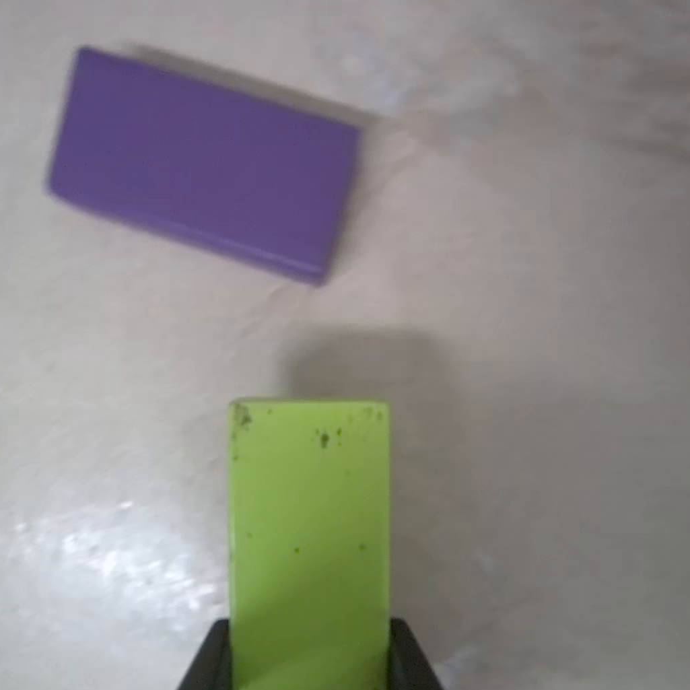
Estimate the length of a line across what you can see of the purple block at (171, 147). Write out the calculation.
Physical size ≈ 6.2 cm
Edge pixels: (63, 114), (350, 203)
Apparent size = √((350 - 63)² + (203 - 114)²) = 300 px
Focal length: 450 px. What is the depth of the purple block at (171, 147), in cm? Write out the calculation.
Distance from the camera = focal length × physical size / apparent size = 450 × 6.2 / 300 = 9.3 cm
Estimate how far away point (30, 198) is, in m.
0.111
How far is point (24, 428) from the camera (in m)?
0.114
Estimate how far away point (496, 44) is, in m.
0.102
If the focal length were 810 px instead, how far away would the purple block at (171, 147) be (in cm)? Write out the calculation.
Distance from the camera = focal length × physical size / apparent size = 810 × 6.2 / 300 = 16.7 cm
